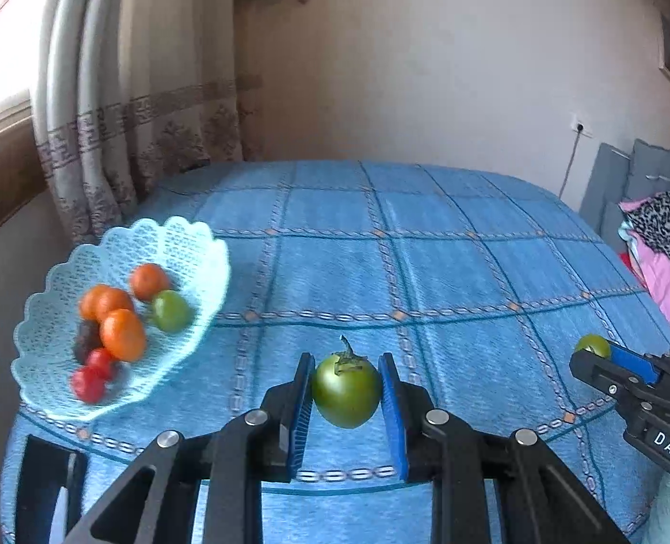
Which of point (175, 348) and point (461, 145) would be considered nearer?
point (175, 348)

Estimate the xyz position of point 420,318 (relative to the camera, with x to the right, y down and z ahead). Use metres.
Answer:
(0.074, 0.040, 0.247)

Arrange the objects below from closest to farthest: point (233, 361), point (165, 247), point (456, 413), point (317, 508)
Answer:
point (317, 508), point (456, 413), point (233, 361), point (165, 247)

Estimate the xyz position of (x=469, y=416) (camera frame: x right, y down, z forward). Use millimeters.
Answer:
(94, 101, 174)

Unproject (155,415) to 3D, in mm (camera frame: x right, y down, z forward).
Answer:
(-128, 98, 161)

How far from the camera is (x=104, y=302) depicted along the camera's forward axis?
190 mm

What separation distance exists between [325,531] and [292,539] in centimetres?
1.9

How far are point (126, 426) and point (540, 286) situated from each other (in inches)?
16.51

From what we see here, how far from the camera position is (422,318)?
247 millimetres

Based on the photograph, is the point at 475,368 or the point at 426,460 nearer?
the point at 426,460

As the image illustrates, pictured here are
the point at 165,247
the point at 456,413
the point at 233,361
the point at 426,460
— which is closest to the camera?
the point at 426,460

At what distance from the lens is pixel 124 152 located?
1.079 ft

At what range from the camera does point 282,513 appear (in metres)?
0.12

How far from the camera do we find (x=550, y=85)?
2.852 ft

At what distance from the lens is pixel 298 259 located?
0.30 metres

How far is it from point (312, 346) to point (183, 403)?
4.21 inches

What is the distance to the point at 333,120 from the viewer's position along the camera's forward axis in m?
1.05

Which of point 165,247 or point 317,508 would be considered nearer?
point 317,508

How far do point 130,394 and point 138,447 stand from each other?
4.2cm

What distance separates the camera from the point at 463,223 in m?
0.38

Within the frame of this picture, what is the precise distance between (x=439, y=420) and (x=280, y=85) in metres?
1.20

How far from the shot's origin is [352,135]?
109.4 centimetres

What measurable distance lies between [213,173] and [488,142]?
112.8 centimetres
